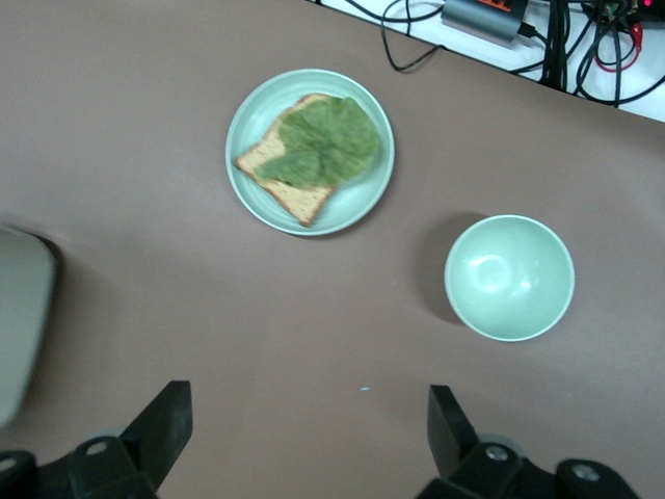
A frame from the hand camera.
need width of the green bowl at 509,278
Use inches. -> 5.4 in.
What's the as-the-crow-flies distance from the green bowl at 509,278 to the mint plate at 249,186 in inches? -> 12.9 in.
